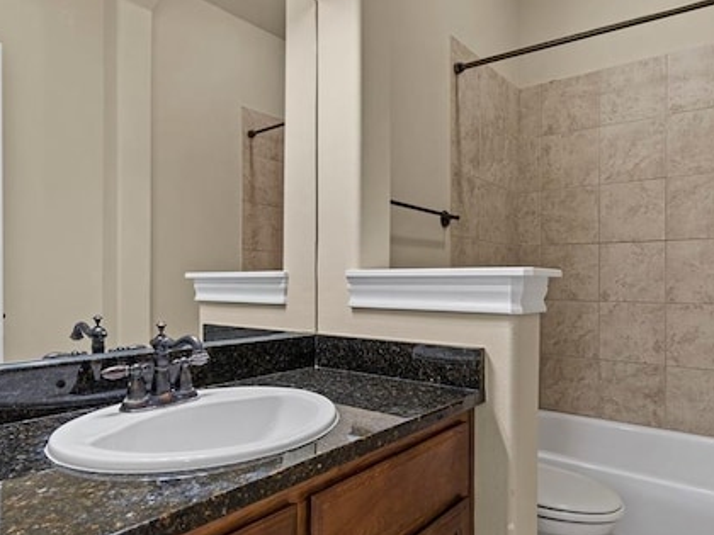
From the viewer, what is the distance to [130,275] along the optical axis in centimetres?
120

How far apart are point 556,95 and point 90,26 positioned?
7.21 feet

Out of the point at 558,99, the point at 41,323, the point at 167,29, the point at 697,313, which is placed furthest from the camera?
the point at 558,99

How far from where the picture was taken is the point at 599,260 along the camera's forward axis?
2529 millimetres

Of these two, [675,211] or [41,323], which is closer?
[41,323]

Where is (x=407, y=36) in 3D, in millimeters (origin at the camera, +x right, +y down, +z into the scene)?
(191, -873, 2059)

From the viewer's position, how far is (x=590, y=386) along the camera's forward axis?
8.30ft

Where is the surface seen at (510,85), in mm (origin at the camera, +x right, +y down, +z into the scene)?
(775, -912, 2715)

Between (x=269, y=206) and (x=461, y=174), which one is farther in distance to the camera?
(x=461, y=174)

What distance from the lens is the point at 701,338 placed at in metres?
2.25

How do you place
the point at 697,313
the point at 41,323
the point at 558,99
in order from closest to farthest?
the point at 41,323
the point at 697,313
the point at 558,99

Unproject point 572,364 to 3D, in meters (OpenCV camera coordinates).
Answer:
(1.05, 0.47, 2.59)

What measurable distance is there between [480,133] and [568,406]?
4.54 feet

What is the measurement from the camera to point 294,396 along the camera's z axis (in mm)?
1124

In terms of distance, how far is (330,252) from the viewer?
4.90ft

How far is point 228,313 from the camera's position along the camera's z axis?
1448 millimetres

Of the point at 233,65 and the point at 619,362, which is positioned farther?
the point at 619,362

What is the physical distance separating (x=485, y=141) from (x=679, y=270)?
102cm

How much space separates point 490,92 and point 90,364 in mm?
2126

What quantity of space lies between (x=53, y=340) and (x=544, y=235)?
89.1 inches

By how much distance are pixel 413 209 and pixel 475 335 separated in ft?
2.99

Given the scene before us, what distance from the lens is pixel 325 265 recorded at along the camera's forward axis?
4.92 feet

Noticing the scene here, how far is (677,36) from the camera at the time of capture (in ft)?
7.68
